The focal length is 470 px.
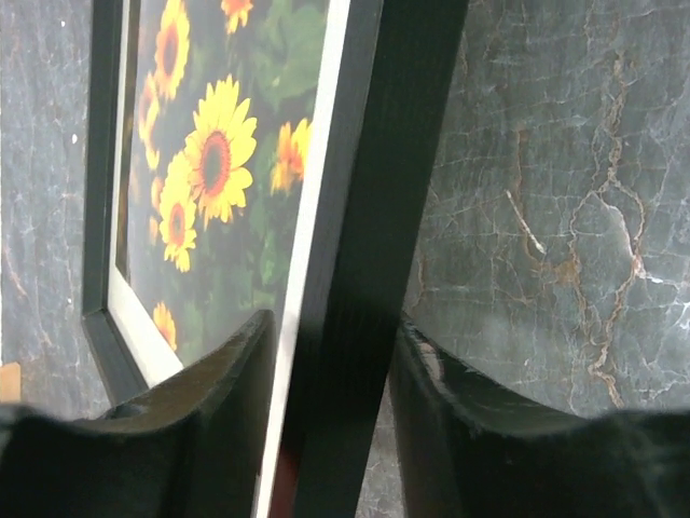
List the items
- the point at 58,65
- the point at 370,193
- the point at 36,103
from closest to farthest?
the point at 370,193 < the point at 58,65 < the point at 36,103

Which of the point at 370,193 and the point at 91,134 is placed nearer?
the point at 370,193

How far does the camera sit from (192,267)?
0.778 ft

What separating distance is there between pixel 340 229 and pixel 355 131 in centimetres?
2.2

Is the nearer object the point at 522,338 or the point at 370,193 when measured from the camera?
the point at 370,193

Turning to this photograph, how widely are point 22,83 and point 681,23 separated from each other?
53.1 cm

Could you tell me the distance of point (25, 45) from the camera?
1.437 feet

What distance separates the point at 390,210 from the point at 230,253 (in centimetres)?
10.9

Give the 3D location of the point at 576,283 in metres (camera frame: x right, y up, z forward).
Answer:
(0.103, -0.011, 0.210)

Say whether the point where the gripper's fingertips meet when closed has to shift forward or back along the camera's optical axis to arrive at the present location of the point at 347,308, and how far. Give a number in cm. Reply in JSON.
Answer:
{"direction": "back", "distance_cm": 3.7}

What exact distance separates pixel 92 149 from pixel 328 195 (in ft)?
1.082

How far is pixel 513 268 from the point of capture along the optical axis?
0.223 metres

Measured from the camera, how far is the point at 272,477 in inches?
4.95

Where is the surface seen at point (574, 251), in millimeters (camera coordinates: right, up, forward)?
(102, 3, 209)

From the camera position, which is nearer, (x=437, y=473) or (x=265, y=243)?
(x=437, y=473)

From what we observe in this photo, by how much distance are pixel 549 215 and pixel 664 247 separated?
0.046 meters

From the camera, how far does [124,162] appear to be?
337 mm

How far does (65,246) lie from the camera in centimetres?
44.4

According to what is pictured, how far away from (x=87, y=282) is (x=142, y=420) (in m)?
0.377

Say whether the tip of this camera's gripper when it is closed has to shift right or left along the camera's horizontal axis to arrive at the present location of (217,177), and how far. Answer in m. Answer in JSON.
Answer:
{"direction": "left", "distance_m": 0.053}

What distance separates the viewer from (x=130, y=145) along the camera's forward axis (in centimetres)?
32.2

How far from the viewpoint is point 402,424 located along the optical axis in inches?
4.11

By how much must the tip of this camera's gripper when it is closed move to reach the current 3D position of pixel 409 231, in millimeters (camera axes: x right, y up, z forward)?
(21, 26, -34)

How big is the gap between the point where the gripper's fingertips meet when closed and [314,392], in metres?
0.038

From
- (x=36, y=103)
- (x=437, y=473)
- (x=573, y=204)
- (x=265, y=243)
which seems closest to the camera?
(x=437, y=473)

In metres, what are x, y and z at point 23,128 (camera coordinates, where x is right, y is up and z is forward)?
(-0.325, 0.131, 0.459)

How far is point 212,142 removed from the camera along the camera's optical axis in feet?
0.704
